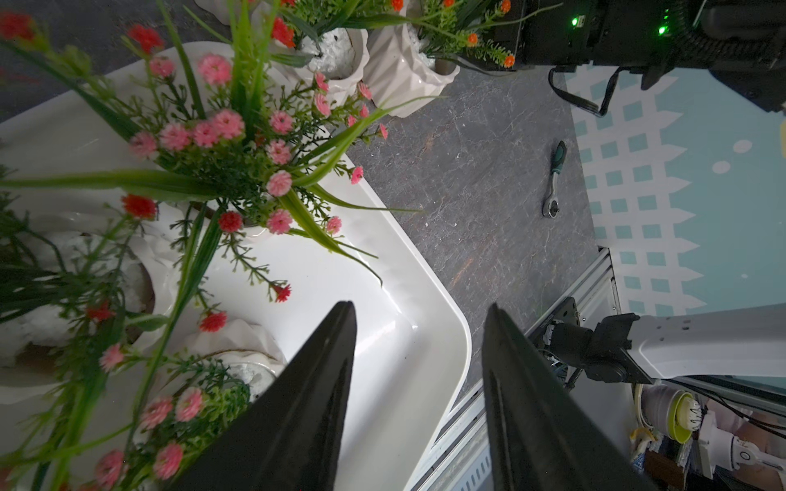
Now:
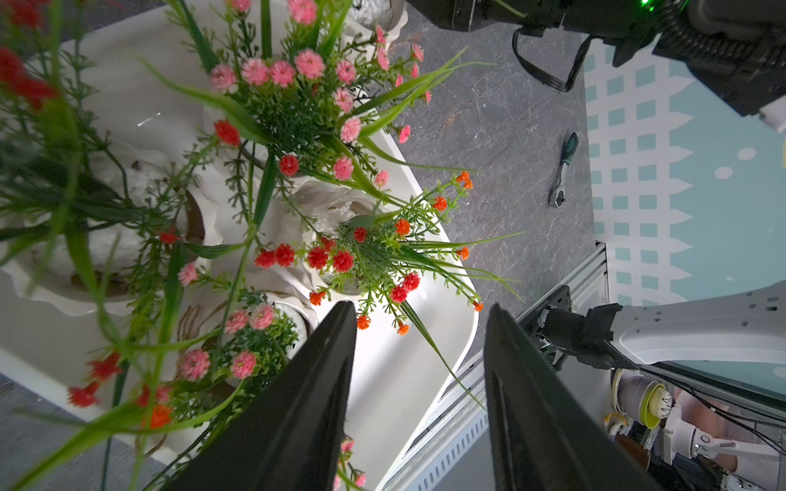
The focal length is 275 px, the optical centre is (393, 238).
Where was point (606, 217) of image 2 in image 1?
[606, 221]
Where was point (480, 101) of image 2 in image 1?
[459, 122]
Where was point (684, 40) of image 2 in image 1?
moved
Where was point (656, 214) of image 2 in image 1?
[657, 215]
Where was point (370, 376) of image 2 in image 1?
[362, 419]
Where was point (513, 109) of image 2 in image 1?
[495, 125]
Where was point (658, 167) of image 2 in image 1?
[653, 167]
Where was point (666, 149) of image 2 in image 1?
[659, 149]
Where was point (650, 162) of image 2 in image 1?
[644, 162]
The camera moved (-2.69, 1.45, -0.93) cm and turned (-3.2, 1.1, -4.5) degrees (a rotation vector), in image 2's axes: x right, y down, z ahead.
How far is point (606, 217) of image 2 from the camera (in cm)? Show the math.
Same point in image 1: (606, 221)
Lens distortion: small
Without the rotation = (606, 221) rotated by (3.2, -1.1, 4.5) degrees = (600, 222)
Disparity in x = 600 − 606 = -6 px, too small to triangulate
Depth by eye ≈ 65.6 cm
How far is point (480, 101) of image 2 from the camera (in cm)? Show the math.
Same point in image 1: (459, 122)
Lens distortion: small, but non-square pixels can throw off triangulation
Depth by eye ≈ 42.1 cm
